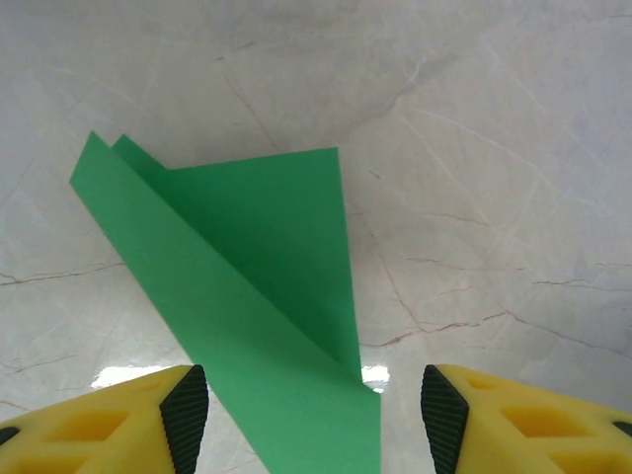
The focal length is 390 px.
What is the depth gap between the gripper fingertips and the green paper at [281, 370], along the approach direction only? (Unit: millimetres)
Still 31 mm.
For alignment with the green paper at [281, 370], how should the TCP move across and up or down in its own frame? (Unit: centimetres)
Shift 1.0 cm left and 2.6 cm down.
